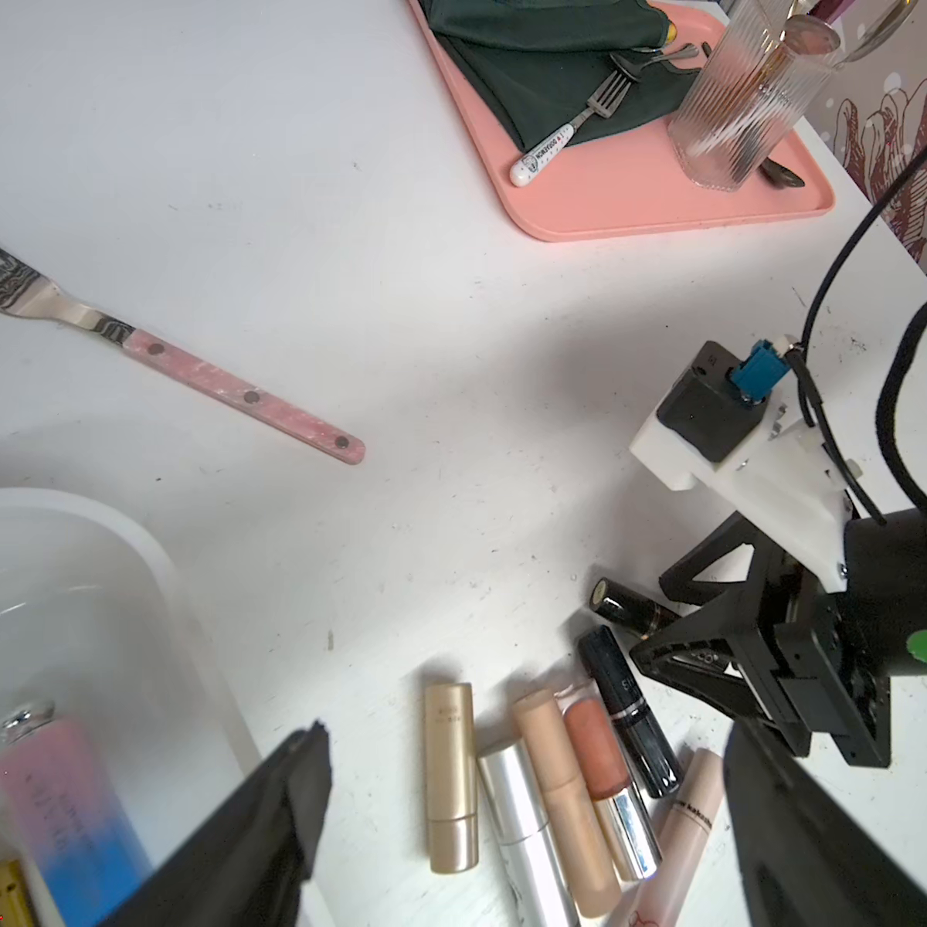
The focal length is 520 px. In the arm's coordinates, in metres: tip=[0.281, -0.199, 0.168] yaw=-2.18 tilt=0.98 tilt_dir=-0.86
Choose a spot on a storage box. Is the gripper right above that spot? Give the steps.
Storage box: at (150, 546)
Going straight down, the gripper lands at: (401, 740)
Gap right in the picture ≈ -0.093 m
Gap up in the picture ≈ 0.052 m
Picture right, in the arm's axes = (cos(yaw), sin(yaw)) = (cos(-2.18), sin(-2.18)) = (-0.572, -0.820)
Picture up, in the arm's axes = (-sin(yaw), cos(yaw)) = (0.820, -0.572)
Move = gap right × picture right + gap up × picture up = -0.093 × (-0.572, -0.820) + 0.052 × (0.820, -0.572) = (0.096, 0.047) m
Target = tip + move = (0.281, -0.199) + (0.096, 0.047) = (0.377, -0.152) m
Length of the move = √(0.096² + 0.047²) = 0.107 m
Lined up (within 0.02 m)? 0.107 ≥ 0.02, so no
